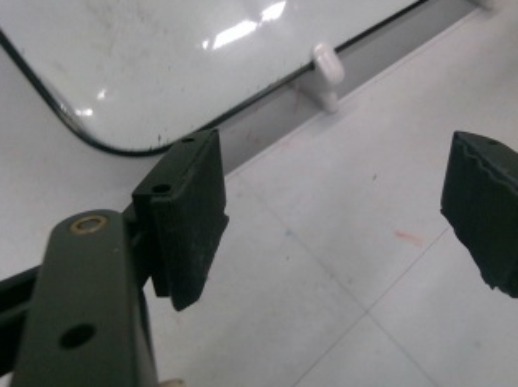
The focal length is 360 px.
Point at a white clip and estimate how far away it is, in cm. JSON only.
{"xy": [329, 69], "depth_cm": 18.5}
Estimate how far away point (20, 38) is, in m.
0.129
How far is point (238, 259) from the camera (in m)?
0.162
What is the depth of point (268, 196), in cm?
18.0
